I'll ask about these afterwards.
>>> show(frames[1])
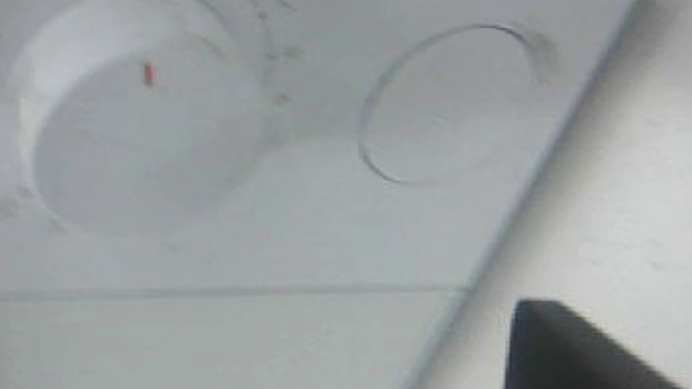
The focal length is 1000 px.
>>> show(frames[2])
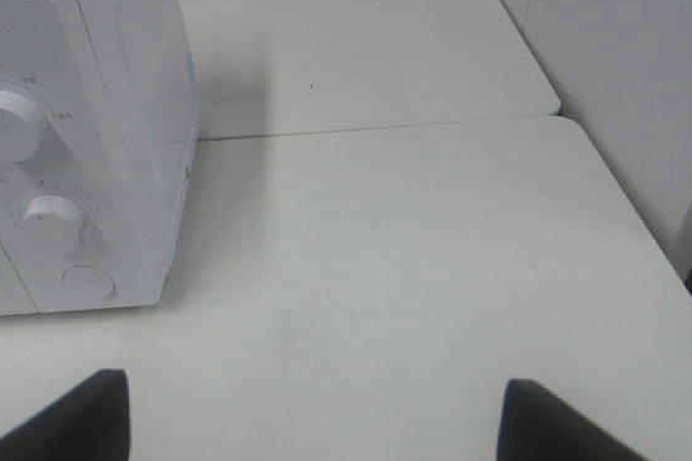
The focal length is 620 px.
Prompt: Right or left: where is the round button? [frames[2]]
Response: left

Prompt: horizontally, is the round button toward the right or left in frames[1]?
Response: right

